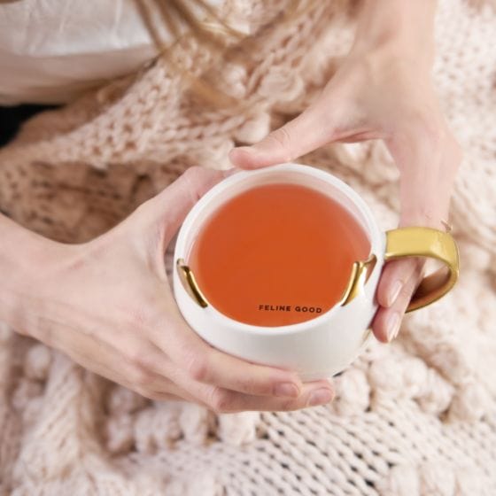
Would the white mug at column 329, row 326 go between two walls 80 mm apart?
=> no
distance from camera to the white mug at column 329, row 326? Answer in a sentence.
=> Along the camera's viewing axis, the white mug at column 329, row 326 is 474 mm out.
